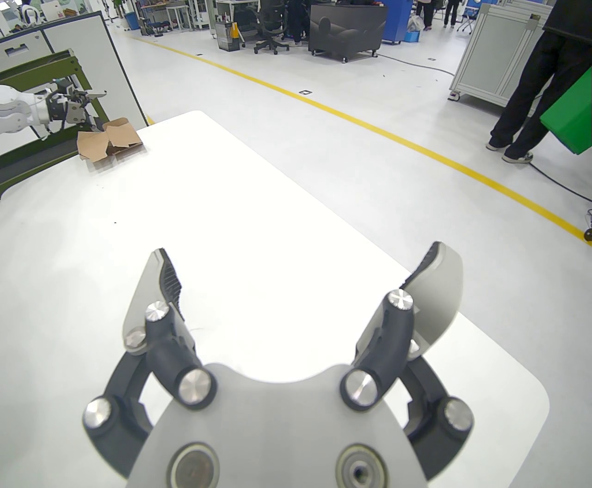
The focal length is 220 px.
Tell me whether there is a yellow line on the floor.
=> Yes, a yellow line runs across the floor.
What's the camera depth reading for point <377, 193>? Use a full sentence.
=> Point <377, 193> has a depth from the camera of 136.6 cm.
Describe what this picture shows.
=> An open two-fingered gripper hovers over a white table with an open cardboard box at its far end, in a large indoor workspace with furniture and people in the background.
closer one? point <481, 155> / the carton @ <108, 142>
Use a full sentence.
=> Of point <481, 155> and the carton @ <108, 142>, nearest the camera position is the carton @ <108, 142>.
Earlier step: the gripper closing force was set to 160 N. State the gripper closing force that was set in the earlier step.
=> 160 N
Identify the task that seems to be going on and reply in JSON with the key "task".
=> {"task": "unclear; the gripper is held open over a mostly empty surface"}
